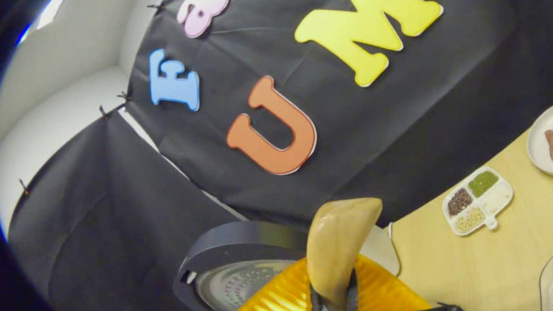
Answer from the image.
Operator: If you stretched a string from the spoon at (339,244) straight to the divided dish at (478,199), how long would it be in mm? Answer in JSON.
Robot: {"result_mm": 493}
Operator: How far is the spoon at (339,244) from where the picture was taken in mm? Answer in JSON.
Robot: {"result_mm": 92}
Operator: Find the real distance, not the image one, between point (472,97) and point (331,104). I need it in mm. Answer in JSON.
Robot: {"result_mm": 400}
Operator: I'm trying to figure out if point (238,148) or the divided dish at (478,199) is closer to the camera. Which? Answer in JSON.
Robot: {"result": "divided dish at (478,199)"}
